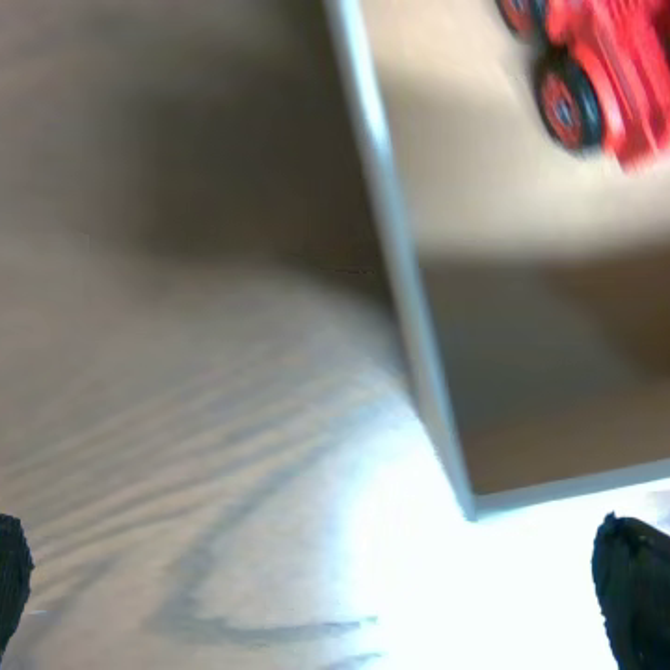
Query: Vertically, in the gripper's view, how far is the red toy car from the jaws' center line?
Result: Up: 0.064 m.
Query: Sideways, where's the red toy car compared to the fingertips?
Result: Right: 0.094 m.
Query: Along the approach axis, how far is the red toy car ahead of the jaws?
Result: 0.124 m.
